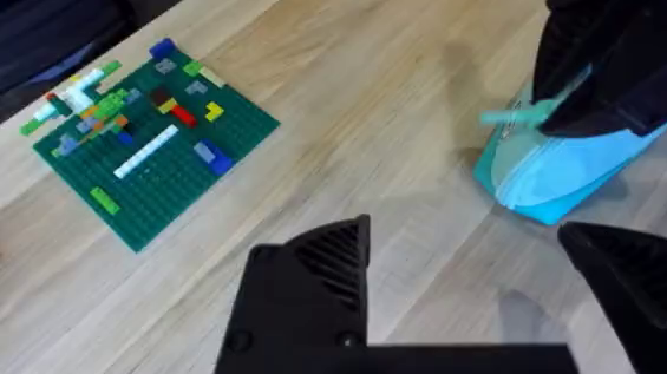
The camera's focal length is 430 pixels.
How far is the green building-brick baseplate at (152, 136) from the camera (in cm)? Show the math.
Actual size ≈ 15.2 cm
Endpoints: (85, 200), (210, 82)
Size in the image = √((210 − 85)² + (200 − 82)²) = 172 px
Depth = focal length × actual size / size in the image = 430 × 15.2 / 172 = 38.0 cm
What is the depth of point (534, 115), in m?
0.282
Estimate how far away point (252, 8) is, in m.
0.469
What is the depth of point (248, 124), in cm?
39.4
